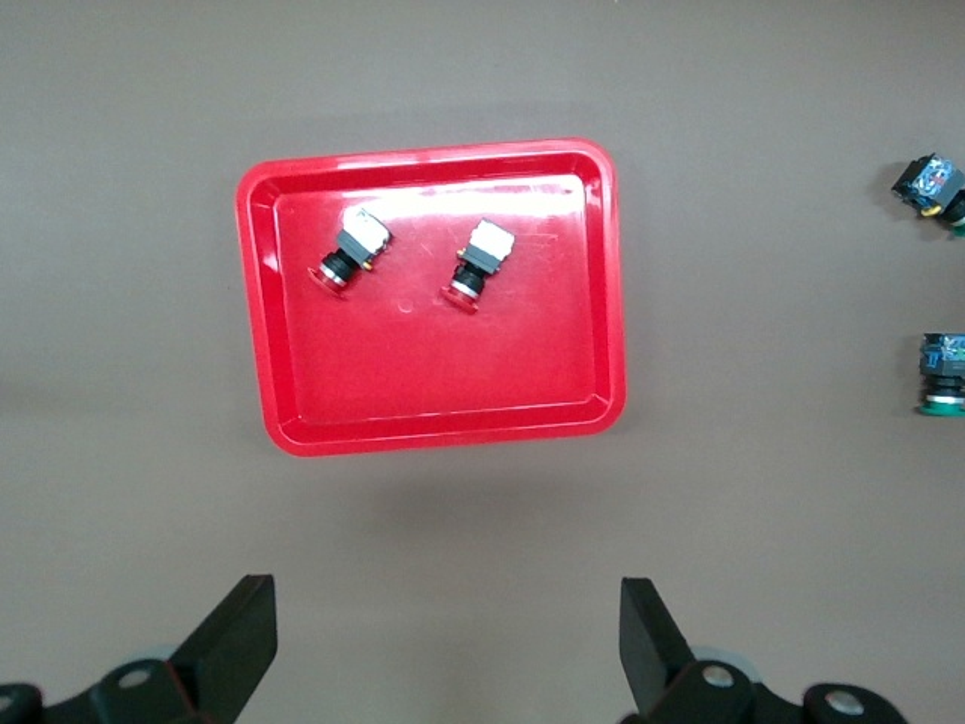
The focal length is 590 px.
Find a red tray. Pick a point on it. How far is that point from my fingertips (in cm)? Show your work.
Where the fingertips would meet: pixel (450, 589), depth: about 16.4 cm
Red tray: pixel (380, 368), depth: about 55.2 cm
Forward = object depth - fingertip depth = 55.2 - 16.4 = 38.8 cm
Right of the fingertips: about -9.0 cm
Down from the fingertips: about -6.2 cm
Straight-line distance = sqrt(forward^2 + right^2 + down^2) = sqrt(38.8^2 + (-9.0)^2 + (-6.2)^2) = 40.3 cm
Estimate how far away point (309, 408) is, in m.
0.556
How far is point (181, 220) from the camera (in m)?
0.530
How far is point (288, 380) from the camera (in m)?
0.545
